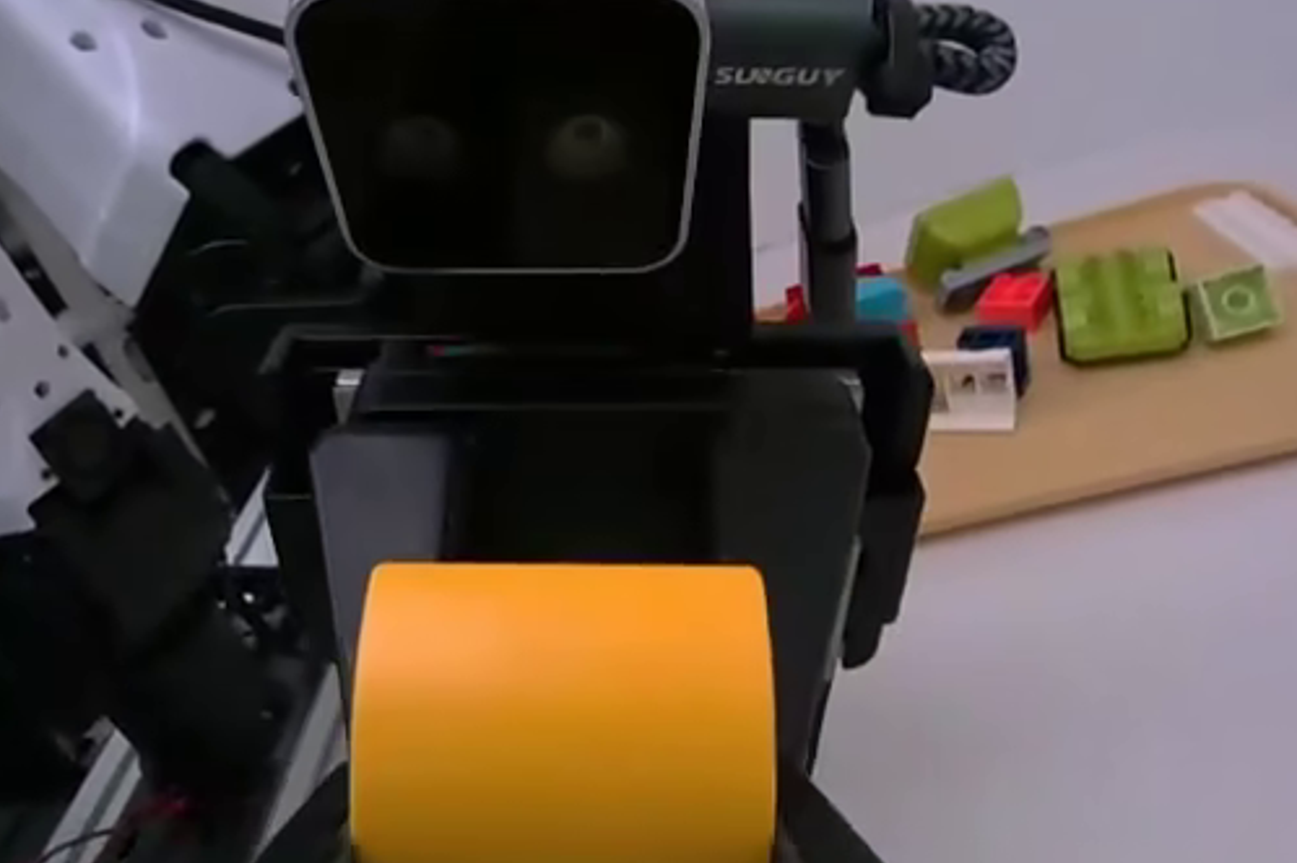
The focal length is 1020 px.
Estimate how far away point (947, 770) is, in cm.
37.4
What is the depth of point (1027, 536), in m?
0.459
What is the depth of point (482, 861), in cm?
7.6
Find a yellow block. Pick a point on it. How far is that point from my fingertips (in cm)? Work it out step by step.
Where the fingertips would meet: at (569, 814), depth ≈ 9.5 cm
Yellow block: at (562, 726), depth ≈ 7.6 cm
Forward = object depth - fingertip depth = 7.6 - 9.5 = -1.9 cm
Right of the fingertips ≈ -0.1 cm
Down from the fingertips ≈ -1.3 cm
Straight-line distance = √(forward² + right² + down²) = √((-1.9)² + (-0.1)² + (-1.3)²) = 2.3 cm
